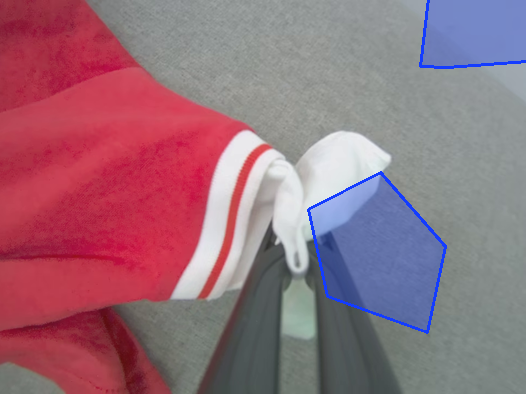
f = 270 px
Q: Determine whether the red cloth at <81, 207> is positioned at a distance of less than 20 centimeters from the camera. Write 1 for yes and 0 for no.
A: 1
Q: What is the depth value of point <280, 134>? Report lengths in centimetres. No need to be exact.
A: 17
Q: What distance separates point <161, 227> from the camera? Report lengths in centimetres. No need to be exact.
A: 12
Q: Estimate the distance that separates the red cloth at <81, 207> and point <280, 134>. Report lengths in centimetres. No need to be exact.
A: 11
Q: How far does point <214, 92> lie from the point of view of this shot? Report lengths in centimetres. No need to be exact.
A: 17
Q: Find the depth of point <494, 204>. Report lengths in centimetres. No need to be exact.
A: 20
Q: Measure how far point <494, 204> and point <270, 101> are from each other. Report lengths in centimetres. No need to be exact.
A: 20
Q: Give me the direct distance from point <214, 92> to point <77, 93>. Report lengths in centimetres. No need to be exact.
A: 7
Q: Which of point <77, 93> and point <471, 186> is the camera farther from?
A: point <471, 186>
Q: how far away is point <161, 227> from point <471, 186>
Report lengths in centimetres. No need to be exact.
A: 23
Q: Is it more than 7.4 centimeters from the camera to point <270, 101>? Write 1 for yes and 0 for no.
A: 1
